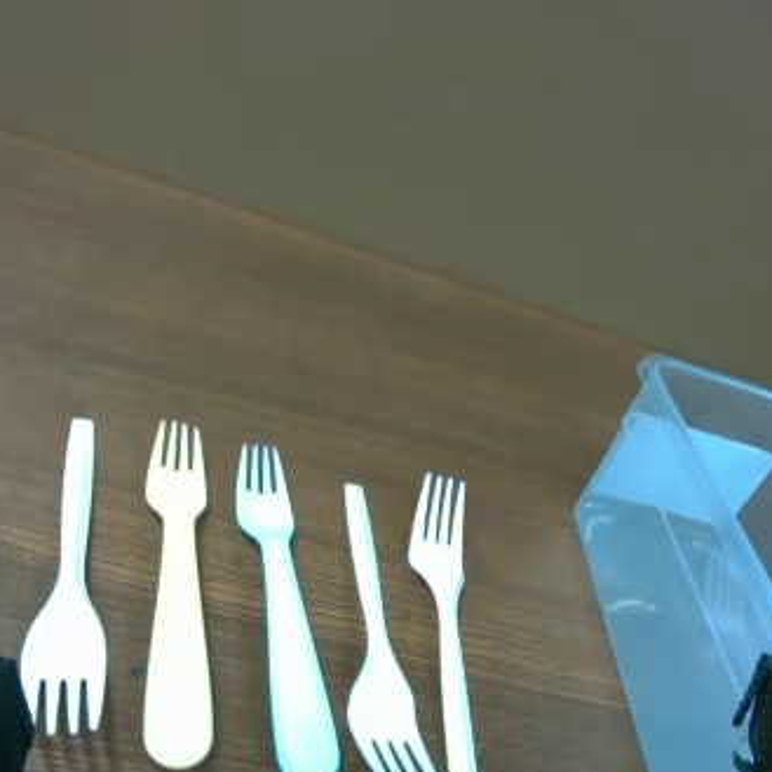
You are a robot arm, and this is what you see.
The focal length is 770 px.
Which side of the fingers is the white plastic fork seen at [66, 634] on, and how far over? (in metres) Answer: left by 0.112 m
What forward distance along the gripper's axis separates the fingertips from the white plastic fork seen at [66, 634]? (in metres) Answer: 0.132 m
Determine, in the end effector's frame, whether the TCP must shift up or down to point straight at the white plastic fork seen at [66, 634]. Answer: down
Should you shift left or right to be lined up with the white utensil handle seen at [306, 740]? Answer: left
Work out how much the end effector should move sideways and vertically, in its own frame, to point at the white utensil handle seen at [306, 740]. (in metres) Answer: left by 0.029 m / down by 0.140 m
